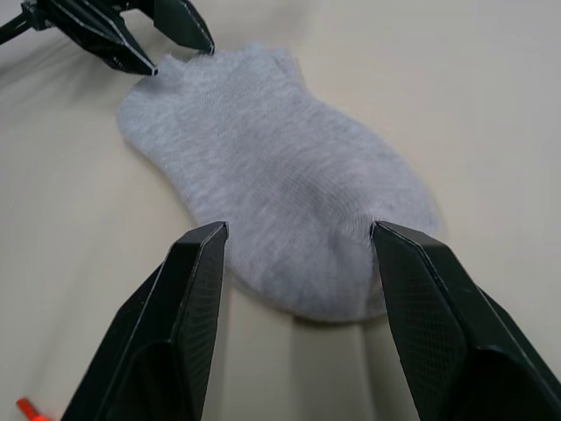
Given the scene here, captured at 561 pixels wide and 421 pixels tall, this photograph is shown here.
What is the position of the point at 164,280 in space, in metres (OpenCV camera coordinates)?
(-0.023, 0.014, 0.068)

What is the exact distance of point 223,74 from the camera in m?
0.175

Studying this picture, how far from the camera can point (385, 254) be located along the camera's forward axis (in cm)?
8.7

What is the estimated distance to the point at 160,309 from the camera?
0.062 metres

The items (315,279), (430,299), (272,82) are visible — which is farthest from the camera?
(272,82)

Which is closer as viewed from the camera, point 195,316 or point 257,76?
point 195,316

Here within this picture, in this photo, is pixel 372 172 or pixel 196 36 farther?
pixel 196 36

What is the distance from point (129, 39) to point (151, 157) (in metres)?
0.071

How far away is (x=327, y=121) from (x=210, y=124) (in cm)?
5.6

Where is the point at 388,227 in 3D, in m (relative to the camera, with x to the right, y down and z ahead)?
(0.027, 0.005, 0.087)

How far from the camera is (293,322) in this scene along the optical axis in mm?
113

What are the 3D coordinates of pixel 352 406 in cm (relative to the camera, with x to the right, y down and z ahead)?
(2.1, 5.7, 9.9)

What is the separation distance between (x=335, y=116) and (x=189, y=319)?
0.098 meters

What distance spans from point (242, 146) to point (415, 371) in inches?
4.01

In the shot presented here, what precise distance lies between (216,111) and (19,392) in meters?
0.136

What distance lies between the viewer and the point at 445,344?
0.060m

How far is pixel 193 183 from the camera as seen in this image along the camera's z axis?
138 millimetres

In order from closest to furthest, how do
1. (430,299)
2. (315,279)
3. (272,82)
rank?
(430,299) < (315,279) < (272,82)

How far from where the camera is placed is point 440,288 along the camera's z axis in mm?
64

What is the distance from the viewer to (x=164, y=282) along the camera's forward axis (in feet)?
0.220

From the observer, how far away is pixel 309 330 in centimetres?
11.2

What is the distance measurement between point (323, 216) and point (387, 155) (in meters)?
0.033
